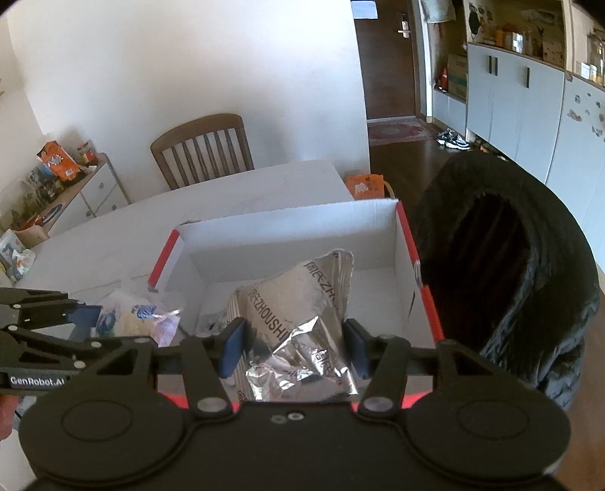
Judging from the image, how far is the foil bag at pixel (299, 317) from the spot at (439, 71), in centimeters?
306.7 cm
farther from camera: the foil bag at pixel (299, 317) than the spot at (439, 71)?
Nope
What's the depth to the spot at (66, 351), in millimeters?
113 mm
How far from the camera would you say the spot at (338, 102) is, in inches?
44.5 in
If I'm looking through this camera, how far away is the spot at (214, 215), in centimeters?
54.6 cm
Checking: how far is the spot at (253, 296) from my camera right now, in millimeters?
140 mm
